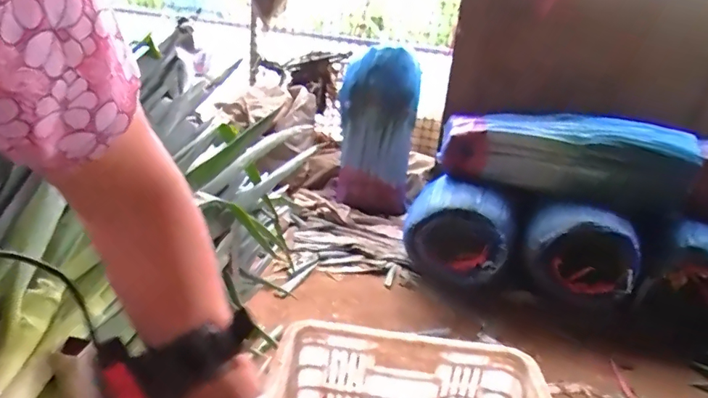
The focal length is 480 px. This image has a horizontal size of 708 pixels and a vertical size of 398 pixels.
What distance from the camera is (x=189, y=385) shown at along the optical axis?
33.2 cm

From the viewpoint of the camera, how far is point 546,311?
1.18m

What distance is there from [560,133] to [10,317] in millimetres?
1278

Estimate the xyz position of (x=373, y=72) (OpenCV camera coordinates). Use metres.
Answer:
(0.075, -0.494, 1.880)

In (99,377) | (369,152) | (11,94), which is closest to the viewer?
(11,94)

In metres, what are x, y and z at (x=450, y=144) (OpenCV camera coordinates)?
(0.288, -0.164, 1.444)

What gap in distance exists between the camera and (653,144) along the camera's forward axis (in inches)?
48.07

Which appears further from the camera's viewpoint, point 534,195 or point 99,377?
point 534,195

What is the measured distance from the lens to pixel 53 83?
0.711ft

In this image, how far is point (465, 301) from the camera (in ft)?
4.21

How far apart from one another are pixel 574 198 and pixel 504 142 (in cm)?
24.8

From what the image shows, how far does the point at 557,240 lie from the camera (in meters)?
1.14

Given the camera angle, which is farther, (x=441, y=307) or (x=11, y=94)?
(x=441, y=307)

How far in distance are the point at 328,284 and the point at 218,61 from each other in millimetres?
1244

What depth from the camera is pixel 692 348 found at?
45.59 inches

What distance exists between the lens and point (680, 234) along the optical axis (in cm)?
120.2

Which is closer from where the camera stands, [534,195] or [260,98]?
[534,195]

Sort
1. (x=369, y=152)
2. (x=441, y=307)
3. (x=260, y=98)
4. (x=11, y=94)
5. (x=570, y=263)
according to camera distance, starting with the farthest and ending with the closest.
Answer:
(x=260, y=98), (x=369, y=152), (x=441, y=307), (x=570, y=263), (x=11, y=94)

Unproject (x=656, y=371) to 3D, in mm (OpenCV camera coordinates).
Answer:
(691, 393, 1099)

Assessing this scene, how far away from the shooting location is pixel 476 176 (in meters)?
1.41

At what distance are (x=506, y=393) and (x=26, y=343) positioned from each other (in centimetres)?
59.4

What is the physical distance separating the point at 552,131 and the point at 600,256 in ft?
1.31

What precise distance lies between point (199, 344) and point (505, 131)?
1.19m
